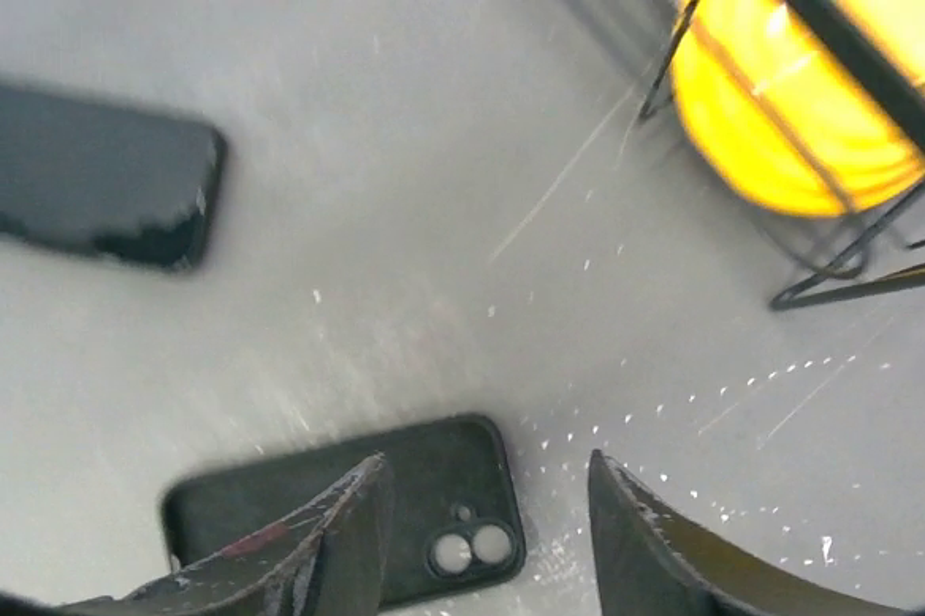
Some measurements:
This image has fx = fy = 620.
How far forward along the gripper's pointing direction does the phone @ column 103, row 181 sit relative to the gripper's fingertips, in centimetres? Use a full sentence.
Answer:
In the gripper's forward direction, the gap from the tips to the phone @ column 103, row 181 measures 16.2 cm.
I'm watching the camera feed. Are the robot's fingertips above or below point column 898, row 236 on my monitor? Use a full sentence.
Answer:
The robot's fingertips appear below point column 898, row 236 in the photo.
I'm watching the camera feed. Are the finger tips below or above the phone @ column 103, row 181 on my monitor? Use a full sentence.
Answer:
In the image, the finger tips are below the phone @ column 103, row 181.
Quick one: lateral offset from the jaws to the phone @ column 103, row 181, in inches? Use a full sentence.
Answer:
Compared with the fingertips, the phone @ column 103, row 181 sits off to the side by 6.8 in to the left.
